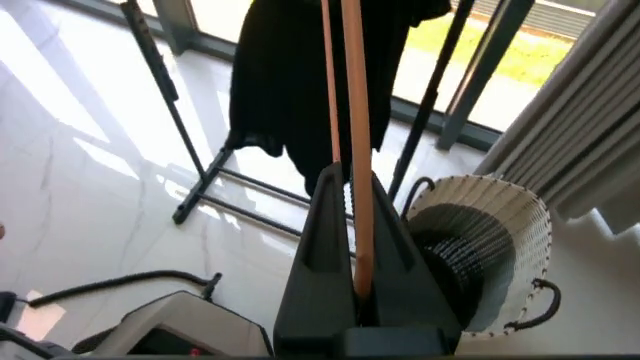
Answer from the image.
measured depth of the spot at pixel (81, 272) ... 98 cm
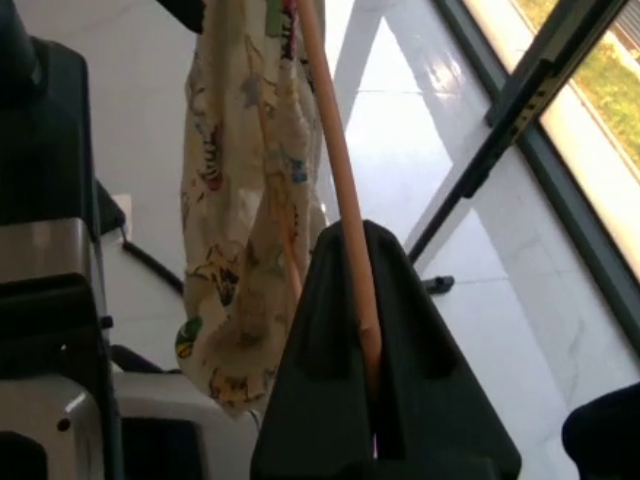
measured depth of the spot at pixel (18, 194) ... 35 cm
